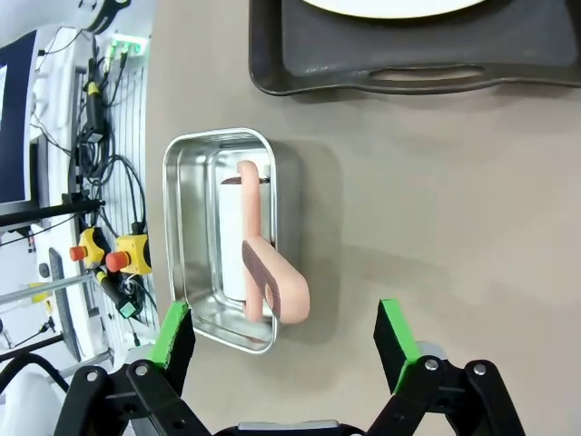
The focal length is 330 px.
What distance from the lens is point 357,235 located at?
26.4 centimetres

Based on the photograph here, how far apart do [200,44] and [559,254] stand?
40.2 cm

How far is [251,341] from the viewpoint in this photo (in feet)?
0.900

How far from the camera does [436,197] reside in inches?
8.93

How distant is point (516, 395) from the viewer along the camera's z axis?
0.661 ft

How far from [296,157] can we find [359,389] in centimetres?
22.3

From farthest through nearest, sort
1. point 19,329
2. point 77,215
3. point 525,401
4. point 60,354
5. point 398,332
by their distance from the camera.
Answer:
point 60,354 > point 19,329 > point 77,215 > point 525,401 > point 398,332

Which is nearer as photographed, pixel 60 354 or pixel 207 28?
pixel 207 28

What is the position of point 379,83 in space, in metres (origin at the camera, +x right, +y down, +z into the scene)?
(0.060, -0.095, 0.205)

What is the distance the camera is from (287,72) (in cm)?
26.9

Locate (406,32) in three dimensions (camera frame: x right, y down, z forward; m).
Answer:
(0.089, -0.148, 0.214)

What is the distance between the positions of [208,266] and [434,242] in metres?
0.230

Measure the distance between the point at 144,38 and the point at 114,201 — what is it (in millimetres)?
387

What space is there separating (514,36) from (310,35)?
0.560 ft

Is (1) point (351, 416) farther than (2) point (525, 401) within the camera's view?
Yes

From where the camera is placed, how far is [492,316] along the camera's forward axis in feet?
0.695

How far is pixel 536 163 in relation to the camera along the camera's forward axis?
0.183 metres

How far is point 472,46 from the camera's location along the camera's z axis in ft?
0.625

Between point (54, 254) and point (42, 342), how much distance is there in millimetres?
424

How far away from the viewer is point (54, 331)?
1.140 meters

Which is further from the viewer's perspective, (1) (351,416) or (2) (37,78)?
(2) (37,78)

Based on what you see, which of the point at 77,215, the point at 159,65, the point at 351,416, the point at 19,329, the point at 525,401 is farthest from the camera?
the point at 19,329

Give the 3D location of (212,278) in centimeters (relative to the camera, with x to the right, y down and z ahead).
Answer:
(-8.6, 6.1, 34.8)
